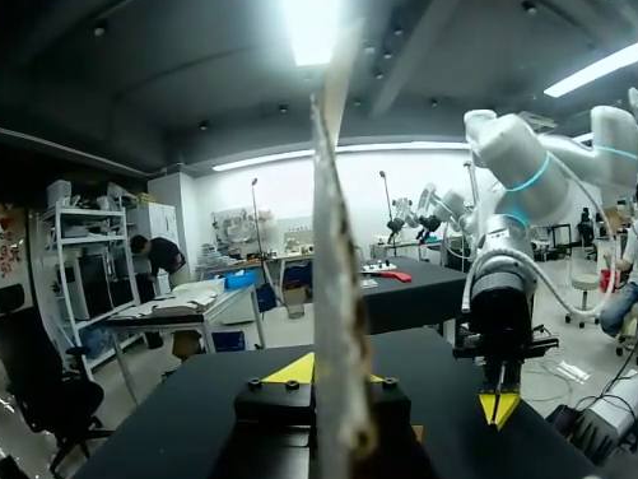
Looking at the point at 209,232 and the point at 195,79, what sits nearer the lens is the point at 195,79.
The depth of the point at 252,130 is 4.35 metres.
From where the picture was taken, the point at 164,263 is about 3.07 metres away.
